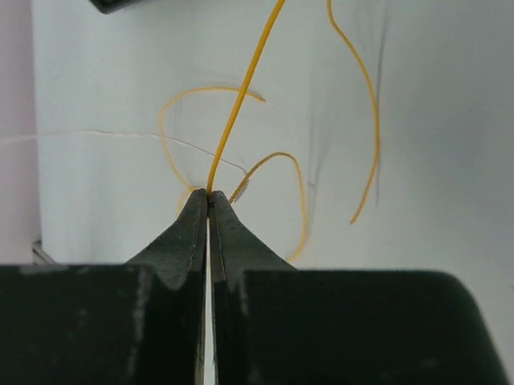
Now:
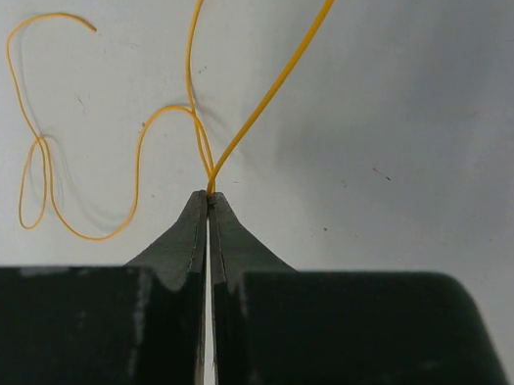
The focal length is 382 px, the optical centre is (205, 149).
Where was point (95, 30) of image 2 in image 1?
[264, 101]
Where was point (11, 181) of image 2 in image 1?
[149, 226]
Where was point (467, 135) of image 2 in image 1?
out of view
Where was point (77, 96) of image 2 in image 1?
[237, 155]
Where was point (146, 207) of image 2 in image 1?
[303, 256]
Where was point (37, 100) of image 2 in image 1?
[191, 157]
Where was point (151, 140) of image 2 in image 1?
[316, 196]
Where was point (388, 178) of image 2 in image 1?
out of view
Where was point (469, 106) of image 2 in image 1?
out of view
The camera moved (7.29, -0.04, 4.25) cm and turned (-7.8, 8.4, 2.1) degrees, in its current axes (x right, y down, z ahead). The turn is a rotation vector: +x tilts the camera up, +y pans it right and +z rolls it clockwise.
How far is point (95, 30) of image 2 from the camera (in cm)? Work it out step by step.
In image 1: (264, 101)
Lens distortion: small
Corrected for the turn = (264, 101) rotated by (7.8, -8.4, -2.1) degrees = (205, 47)
Parallax in x = 205 - 95 = 110 px
Pixels from centre = 205 - 205 = 0 px
Depth = (focal length * move right - pixels from centre * move ahead) / parallax = (382 * 7.29 - 0 * 4.25) / 110 = (2784.78 - 0) / 110 = 2784.78 / 110 = 25.3 cm
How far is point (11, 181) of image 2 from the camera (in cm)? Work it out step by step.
In image 1: (149, 226)
Lens distortion: small
Corrected for the turn = (149, 226) rotated by (7.8, -8.4, -2.1) degrees = (94, 178)
Parallax in x = 94 - 11 = 83 px
Pixels from centre = 94 - 205 = -111 px
Depth = (focal length * move right - pixels from centre * move ahead) / parallax = (382 * 7.29 - (-111) * 4.25) / 83 = (2784.78 - (-471.75)) / 83 = 3256.53 / 83 = 39.2 cm
